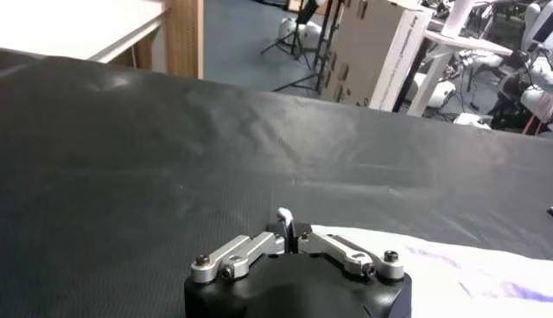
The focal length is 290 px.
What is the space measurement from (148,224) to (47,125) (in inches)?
6.74

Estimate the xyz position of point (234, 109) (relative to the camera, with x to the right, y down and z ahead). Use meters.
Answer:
(-0.056, -0.067, 0.375)

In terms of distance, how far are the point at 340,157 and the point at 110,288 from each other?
0.251 meters

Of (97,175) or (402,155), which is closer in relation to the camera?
(97,175)

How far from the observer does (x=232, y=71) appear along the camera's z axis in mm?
2590

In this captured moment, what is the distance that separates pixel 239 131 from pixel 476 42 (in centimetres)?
127.8

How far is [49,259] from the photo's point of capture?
18.1 centimetres

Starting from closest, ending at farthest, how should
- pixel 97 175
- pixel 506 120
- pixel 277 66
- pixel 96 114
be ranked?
pixel 97 175 → pixel 96 114 → pixel 506 120 → pixel 277 66

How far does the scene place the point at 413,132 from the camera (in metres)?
0.415

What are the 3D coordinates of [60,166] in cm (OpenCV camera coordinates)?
(-18.8, 0.6, 24.4)

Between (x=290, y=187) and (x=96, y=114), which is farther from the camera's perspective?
(x=96, y=114)

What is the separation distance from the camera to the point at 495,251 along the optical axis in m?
0.252

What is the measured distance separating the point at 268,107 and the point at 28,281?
0.302 meters

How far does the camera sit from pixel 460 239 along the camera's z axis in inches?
10.31

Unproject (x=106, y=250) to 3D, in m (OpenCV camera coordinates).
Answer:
(-0.117, 0.062, 0.192)

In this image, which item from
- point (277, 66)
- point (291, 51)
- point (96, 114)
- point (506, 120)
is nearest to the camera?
point (96, 114)

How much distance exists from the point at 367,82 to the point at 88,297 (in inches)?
49.38

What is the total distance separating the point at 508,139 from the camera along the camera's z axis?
0.457 meters

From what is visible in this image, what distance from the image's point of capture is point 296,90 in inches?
96.82

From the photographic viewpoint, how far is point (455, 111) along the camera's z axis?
9.025 feet

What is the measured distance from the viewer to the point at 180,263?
19.5cm

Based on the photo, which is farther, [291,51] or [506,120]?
[291,51]

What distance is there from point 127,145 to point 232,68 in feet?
8.289
